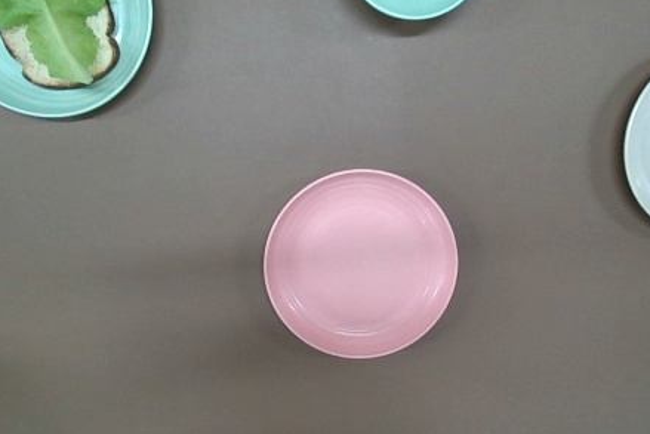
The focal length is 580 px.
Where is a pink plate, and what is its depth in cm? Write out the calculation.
Location: (362, 255)
Opposite edges: (293, 331), (429, 195)
Span in the image = sqrt((429 - 293)**2 + (331 - 195)**2) = 192 px
True span ~ 19.8 cm
Depth = focal length * true span / span in the image = 580 * 19.8 / 192 = 59.8 cm
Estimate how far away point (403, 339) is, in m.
0.607
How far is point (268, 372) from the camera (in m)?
0.629
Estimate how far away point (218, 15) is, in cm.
54.8
